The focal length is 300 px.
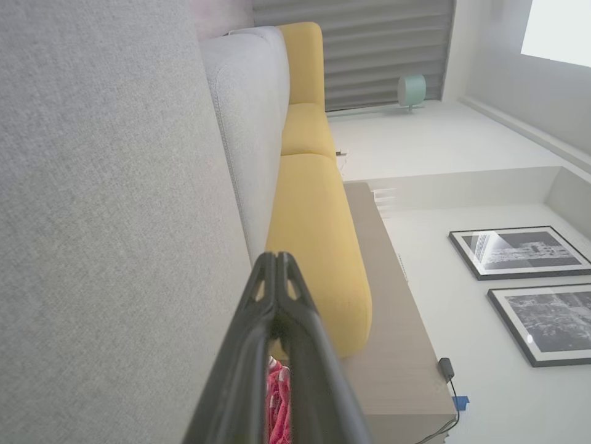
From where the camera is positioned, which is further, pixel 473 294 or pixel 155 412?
pixel 473 294

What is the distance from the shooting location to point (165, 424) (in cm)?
23.5

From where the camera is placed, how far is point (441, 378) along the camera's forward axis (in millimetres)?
937

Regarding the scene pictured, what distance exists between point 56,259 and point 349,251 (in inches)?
37.27

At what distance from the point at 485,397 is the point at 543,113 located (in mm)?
2239

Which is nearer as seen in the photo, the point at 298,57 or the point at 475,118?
the point at 298,57

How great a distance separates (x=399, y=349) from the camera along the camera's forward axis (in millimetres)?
1030

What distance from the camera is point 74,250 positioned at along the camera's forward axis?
15.7cm

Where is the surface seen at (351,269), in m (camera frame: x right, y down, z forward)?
(0.176, 0.151, 0.961)

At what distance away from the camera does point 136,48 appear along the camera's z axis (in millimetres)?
226

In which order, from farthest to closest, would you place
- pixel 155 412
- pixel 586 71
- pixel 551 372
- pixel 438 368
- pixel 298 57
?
pixel 298 57 > pixel 586 71 > pixel 551 372 > pixel 438 368 > pixel 155 412

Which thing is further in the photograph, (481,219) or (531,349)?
(481,219)

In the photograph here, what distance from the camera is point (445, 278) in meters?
1.653

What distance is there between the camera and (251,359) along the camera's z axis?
6.4 cm

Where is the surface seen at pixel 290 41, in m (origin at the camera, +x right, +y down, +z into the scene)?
(-0.047, -1.514, 2.580)

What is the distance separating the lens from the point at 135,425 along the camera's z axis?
200mm

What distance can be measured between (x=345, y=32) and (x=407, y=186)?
208.5 cm

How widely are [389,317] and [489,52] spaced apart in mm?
3080

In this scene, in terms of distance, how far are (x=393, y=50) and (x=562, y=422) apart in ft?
11.235

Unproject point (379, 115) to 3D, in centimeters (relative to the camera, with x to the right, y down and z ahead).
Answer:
(88.4, -112.4, 330.6)

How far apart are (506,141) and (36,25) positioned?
2.927 m

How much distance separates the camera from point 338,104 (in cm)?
363.8

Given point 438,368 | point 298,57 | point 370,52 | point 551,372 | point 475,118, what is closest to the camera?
point 438,368
